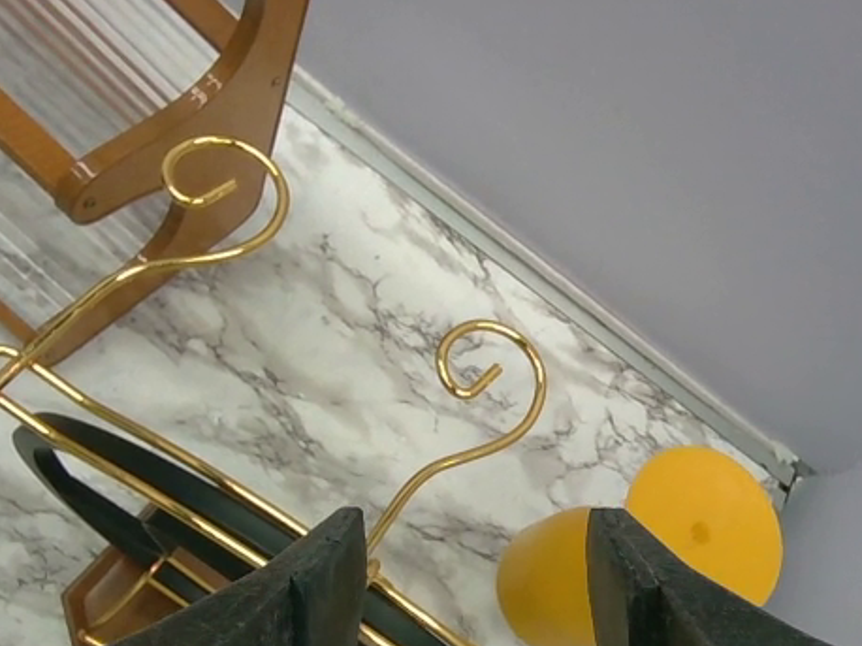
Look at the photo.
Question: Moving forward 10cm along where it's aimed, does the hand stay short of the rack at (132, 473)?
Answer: nope

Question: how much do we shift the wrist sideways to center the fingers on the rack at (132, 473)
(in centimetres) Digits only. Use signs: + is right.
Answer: -11.1

